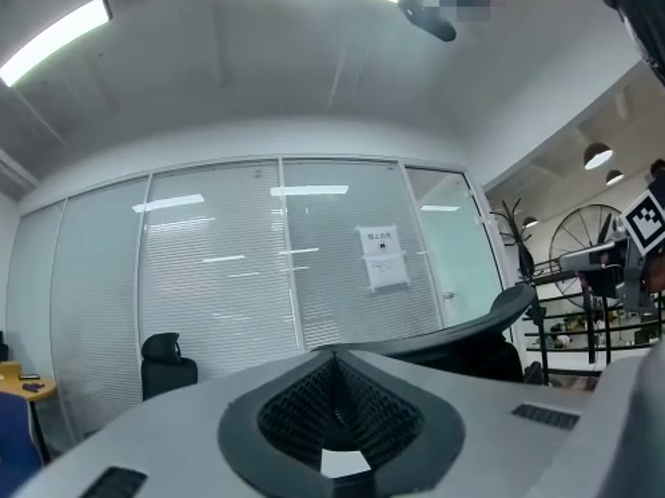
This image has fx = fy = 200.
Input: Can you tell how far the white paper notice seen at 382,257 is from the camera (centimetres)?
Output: approx. 146.5 cm
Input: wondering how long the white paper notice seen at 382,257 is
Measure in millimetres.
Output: approx. 465 mm
